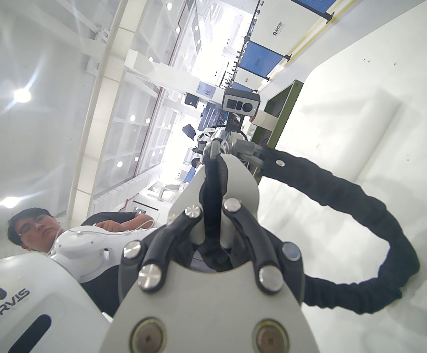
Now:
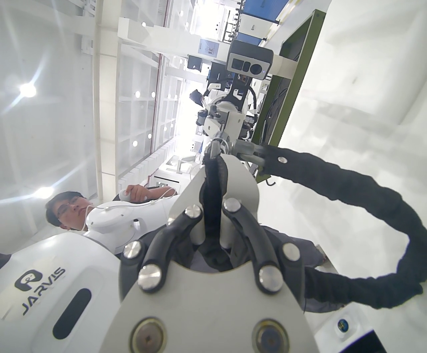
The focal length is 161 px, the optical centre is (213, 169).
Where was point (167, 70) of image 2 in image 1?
[165, 102]
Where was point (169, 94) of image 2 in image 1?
[164, 123]
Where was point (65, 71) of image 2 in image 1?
[65, 85]
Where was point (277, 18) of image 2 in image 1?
[268, 75]
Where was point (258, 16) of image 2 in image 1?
[251, 71]
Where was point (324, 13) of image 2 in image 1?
[302, 83]
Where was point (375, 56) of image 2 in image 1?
[334, 129]
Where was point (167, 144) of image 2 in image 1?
[153, 170]
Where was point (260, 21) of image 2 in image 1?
[253, 75]
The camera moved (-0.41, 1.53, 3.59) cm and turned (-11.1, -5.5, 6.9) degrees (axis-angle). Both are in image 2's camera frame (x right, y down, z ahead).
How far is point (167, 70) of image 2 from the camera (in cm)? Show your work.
In image 1: (165, 102)
Lens distortion: small
With the camera's turn undone = (165, 102) rotated by (11.1, 5.5, -6.9) degrees = (167, 70)
Disparity in x = 167 - 167 = 0 px, too small to triangulate
Depth by eye ≈ 553.2 cm
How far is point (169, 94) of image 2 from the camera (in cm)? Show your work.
In image 1: (164, 123)
Lens distortion: small
With the camera's turn undone = (164, 123) rotated by (11.1, 5.5, -6.9) degrees = (170, 95)
Disparity in x = 170 - 169 = 1 px, too small to triangulate
Depth by eye ≈ 594.5 cm
